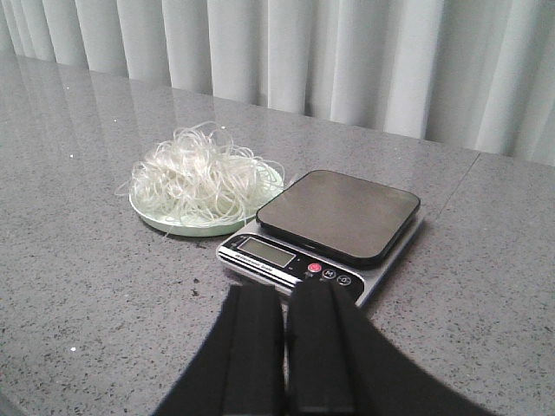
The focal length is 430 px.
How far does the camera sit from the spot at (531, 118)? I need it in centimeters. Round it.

~64 cm

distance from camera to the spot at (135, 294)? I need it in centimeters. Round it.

~39 cm

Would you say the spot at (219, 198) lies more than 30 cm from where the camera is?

yes

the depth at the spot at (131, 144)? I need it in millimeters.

~696 mm

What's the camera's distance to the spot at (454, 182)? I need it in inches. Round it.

~23 in

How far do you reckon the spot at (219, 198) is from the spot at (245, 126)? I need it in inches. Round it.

~13 in

